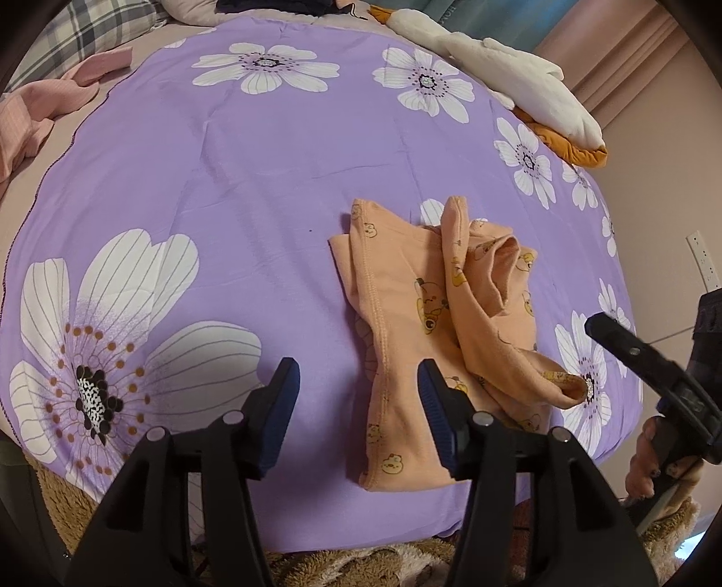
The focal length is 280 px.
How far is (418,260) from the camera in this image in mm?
211

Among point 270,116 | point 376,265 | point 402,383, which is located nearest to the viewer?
point 402,383

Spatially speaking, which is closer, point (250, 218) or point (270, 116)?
point (250, 218)

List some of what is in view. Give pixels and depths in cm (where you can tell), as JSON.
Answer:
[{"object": "small peach garment", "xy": [420, 325], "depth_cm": 18.5}, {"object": "purple flowered sheet", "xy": [252, 181], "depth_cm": 20.6}, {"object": "plaid pillow", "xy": [90, 36]}, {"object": "fuzzy brown blanket", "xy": [361, 564]}]

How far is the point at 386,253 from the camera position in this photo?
8.02 inches

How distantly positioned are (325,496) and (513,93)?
2.925 feet

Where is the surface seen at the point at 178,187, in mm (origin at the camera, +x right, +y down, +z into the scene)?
(-148, -86, 176)

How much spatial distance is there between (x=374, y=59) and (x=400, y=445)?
631 millimetres

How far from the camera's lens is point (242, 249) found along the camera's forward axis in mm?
178

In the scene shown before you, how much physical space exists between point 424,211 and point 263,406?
256mm

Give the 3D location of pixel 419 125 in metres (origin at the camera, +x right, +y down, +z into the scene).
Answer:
(0.093, -0.273, 0.380)

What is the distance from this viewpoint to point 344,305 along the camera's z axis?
19.5cm

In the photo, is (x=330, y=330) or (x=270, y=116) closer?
(x=330, y=330)

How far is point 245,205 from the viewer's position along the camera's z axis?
195mm

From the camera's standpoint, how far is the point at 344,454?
0.493 feet

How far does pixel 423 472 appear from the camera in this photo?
14.0 cm

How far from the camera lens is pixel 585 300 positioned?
0.408 metres

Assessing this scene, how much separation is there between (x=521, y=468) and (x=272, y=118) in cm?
34.9
